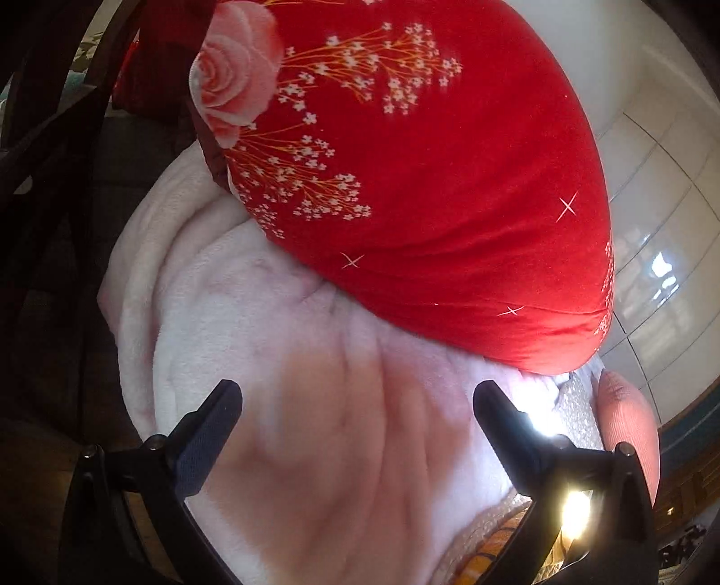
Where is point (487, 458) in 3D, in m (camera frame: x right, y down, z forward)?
(0.121, 0.147, 0.208)

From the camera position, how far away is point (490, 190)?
11.5 centimetres

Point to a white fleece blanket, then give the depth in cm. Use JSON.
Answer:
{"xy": [315, 428], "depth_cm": 14.0}

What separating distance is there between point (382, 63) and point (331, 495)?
18.4 centimetres

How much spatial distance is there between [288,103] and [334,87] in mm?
16

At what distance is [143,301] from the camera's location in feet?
0.511

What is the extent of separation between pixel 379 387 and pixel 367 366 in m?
0.018

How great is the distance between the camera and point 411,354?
0.799ft

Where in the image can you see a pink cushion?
(630,432)

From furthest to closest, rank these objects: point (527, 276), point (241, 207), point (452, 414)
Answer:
point (452, 414) → point (241, 207) → point (527, 276)

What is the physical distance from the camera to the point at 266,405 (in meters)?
0.134

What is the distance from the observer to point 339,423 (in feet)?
0.491

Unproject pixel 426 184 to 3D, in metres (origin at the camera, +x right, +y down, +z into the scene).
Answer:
(0.031, -0.052, 0.112)

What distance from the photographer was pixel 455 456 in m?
0.192

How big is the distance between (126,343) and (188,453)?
15.1 cm

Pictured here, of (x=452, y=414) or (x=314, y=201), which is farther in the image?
(x=452, y=414)

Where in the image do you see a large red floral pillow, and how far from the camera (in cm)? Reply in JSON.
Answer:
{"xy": [428, 180], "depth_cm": 11.1}

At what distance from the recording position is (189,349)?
0.140 metres

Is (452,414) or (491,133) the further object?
(452,414)

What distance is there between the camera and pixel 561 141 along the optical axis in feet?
0.312
